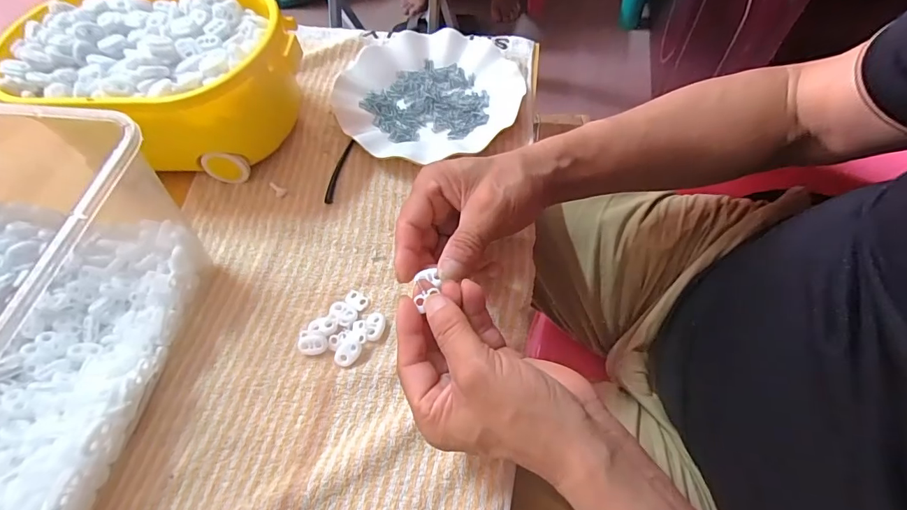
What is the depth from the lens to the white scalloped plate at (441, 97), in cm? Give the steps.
Opposite edges: (331, 95), (526, 95)
True span across the view ≈ 20.3 cm
Span in pixels = 526 - 331 = 195 px
Focal length ≈ 440 px
Distance from the camera = focal length × true span / span in pixels = 440 × 20.3 / 195 = 45.8 cm
